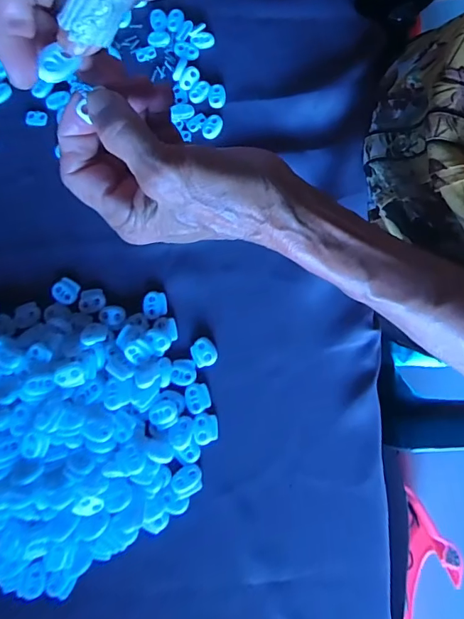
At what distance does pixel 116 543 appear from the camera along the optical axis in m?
0.403

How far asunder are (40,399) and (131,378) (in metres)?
0.064

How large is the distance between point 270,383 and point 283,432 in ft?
0.125

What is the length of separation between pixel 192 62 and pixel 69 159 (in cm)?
21.8

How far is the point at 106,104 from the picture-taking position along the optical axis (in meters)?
0.202

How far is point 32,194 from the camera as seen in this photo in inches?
16.38

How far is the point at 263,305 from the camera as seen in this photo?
37.9 centimetres

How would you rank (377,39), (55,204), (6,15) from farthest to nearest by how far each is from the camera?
(55,204) > (377,39) > (6,15)

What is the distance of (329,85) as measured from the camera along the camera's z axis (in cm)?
34.4

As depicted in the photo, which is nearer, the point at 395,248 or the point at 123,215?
the point at 123,215

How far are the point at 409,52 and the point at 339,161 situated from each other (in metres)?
0.127

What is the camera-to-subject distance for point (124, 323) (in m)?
0.401

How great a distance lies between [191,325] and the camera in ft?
1.302

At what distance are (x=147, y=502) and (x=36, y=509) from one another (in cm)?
7.6

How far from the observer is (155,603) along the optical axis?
41.1cm

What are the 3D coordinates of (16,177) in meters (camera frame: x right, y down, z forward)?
(-0.186, -0.127, 0.419)

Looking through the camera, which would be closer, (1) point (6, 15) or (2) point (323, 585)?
(1) point (6, 15)

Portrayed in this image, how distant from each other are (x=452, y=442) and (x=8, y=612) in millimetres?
353

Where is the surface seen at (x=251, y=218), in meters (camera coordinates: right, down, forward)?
(0.011, -0.047, 0.214)

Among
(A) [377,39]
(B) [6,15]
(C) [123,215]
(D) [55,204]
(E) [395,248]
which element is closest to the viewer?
(B) [6,15]

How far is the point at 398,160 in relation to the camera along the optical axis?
0.995ft

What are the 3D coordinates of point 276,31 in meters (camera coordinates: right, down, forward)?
(0.039, -0.259, 0.355)

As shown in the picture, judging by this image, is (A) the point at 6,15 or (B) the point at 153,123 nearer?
(A) the point at 6,15
